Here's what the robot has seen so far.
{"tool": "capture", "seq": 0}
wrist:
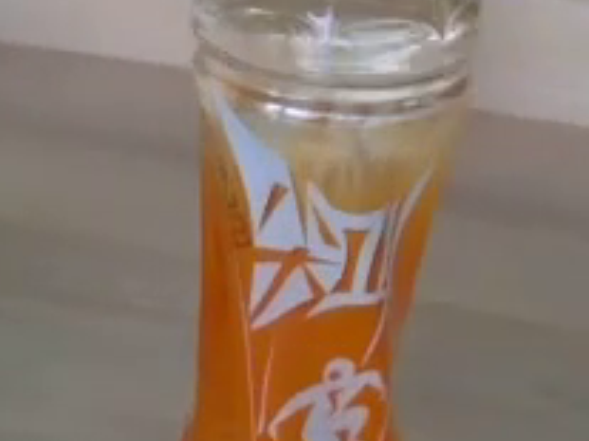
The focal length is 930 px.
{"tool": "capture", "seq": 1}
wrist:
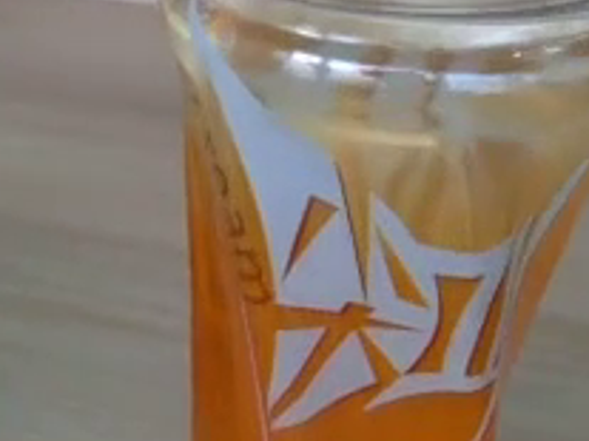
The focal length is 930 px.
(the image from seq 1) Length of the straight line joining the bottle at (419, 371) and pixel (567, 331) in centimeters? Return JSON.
{"result_cm": 20.1}

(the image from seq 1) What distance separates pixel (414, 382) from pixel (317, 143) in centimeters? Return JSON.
{"result_cm": 4.2}

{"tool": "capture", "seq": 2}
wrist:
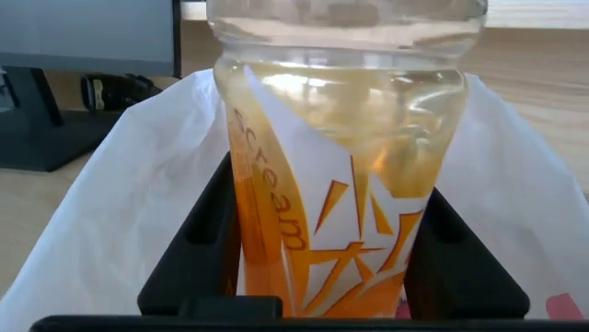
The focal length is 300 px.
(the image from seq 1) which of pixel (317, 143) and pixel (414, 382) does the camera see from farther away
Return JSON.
{"result": "pixel (414, 382)"}

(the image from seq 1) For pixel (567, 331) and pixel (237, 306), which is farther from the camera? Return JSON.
{"result": "pixel (567, 331)"}

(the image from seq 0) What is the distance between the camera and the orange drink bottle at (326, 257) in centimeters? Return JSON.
{"result_cm": 22.1}

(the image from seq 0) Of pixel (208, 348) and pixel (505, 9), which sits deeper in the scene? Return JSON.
{"result": "pixel (505, 9)"}

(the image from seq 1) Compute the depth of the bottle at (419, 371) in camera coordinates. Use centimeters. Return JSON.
{"result_cm": 13.1}

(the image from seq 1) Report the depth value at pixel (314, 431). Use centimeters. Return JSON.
{"result_cm": 13.8}

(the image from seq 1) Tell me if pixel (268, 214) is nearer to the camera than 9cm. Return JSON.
{"result": false}

